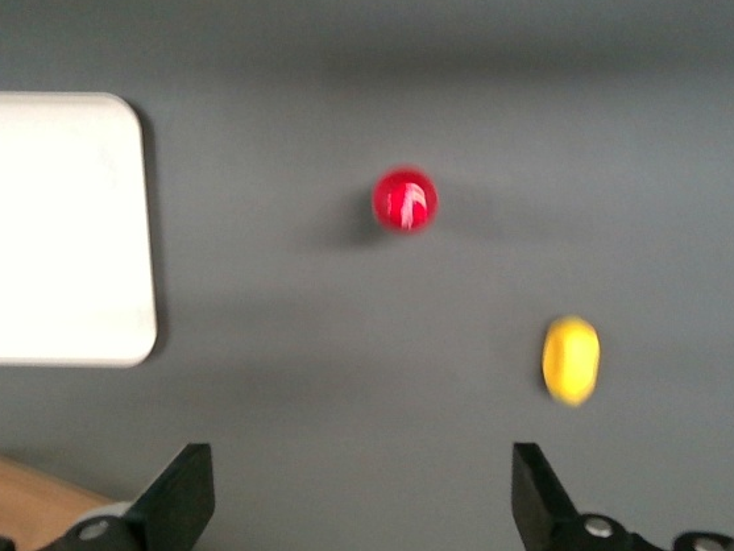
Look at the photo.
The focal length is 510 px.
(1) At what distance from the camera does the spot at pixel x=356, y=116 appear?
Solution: approximately 48.2 centimeters
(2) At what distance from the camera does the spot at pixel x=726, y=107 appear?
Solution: approximately 46.7 centimeters
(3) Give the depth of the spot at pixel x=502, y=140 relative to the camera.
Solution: approximately 48.1 centimeters
